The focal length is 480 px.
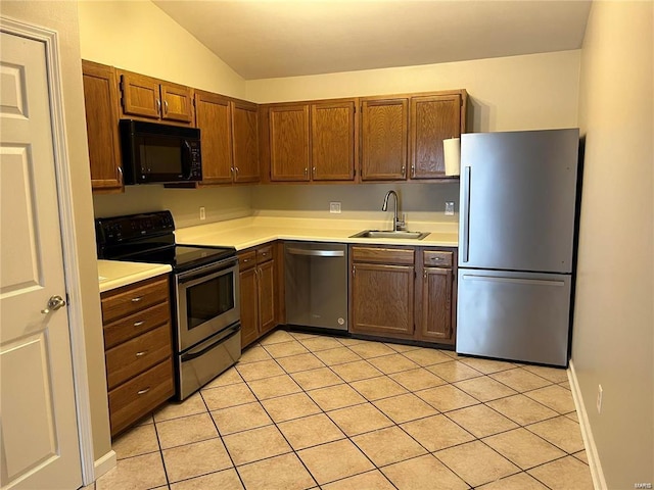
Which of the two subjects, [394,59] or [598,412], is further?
[394,59]

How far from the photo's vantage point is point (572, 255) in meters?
3.29

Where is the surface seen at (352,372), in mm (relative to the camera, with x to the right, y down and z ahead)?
(180, 915, 3420)

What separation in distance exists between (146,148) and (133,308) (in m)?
1.06

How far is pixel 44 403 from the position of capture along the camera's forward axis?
6.58ft

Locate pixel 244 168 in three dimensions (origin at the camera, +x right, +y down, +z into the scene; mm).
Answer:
(-729, -675, 4215)

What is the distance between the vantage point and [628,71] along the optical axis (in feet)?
6.18

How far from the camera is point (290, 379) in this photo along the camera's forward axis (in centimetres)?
331

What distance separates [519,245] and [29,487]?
3.14 metres

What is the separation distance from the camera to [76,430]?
7.06ft

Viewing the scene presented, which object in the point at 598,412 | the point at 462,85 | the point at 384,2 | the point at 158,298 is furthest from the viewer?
the point at 462,85

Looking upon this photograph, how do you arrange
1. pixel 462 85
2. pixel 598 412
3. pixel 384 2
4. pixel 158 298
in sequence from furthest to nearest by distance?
pixel 462 85, pixel 384 2, pixel 158 298, pixel 598 412

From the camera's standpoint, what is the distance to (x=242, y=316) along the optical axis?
3689 mm

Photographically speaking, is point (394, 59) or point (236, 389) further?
point (394, 59)

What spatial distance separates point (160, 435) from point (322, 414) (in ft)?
2.99

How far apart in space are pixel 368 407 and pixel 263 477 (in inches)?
33.9

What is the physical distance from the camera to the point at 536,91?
3898mm

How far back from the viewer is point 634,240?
1682mm

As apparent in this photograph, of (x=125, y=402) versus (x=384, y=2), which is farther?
(x=384, y=2)

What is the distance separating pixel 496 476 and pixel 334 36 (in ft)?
10.7

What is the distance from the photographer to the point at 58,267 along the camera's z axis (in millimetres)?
2031

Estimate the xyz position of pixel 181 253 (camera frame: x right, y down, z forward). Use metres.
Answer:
(-1.01, 0.06, 3.30)

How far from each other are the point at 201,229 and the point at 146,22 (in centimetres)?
166
